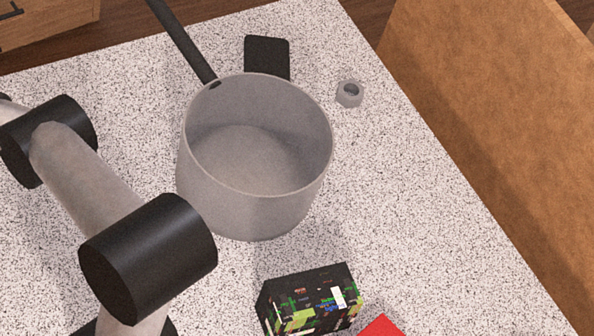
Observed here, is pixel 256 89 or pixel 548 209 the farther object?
pixel 548 209

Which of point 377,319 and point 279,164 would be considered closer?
point 377,319

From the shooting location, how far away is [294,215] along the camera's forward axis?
1326mm

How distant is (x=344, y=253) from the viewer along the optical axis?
136.6 cm

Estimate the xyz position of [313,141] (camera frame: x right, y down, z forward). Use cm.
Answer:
(2.3, -3.6, 139.5)

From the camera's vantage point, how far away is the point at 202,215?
1.325 meters

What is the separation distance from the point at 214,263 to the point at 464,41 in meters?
0.944

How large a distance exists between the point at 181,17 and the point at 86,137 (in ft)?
4.658

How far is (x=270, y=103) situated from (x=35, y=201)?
1.126 ft

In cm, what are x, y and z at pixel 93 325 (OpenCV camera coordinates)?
(-19.8, 15.4, 98.7)

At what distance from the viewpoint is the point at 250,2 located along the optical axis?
2610mm

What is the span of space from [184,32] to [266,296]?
37.8 cm

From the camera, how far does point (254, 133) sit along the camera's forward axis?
1.445 metres

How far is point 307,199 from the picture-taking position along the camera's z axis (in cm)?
131.3

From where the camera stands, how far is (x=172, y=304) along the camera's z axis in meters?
1.271

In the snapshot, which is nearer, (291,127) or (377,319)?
(377,319)

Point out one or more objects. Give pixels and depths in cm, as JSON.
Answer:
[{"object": "box", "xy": [309, 302], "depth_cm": 122.8}, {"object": "nut", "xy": [351, 88], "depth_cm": 152.5}]

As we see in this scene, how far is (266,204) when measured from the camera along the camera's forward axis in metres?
1.266
